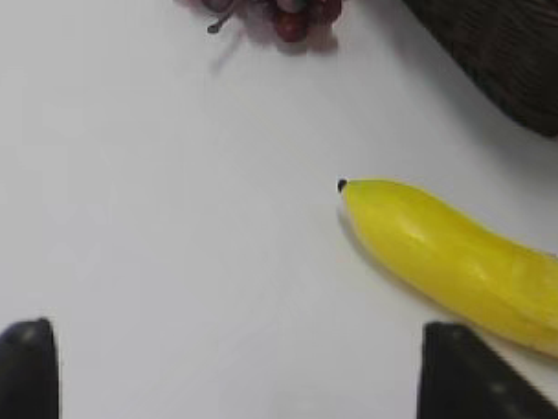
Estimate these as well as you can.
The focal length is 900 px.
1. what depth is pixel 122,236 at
0.379 meters.
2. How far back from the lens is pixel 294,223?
0.397 meters.
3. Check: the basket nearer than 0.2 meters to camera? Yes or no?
No.
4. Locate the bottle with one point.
No bottle in view.
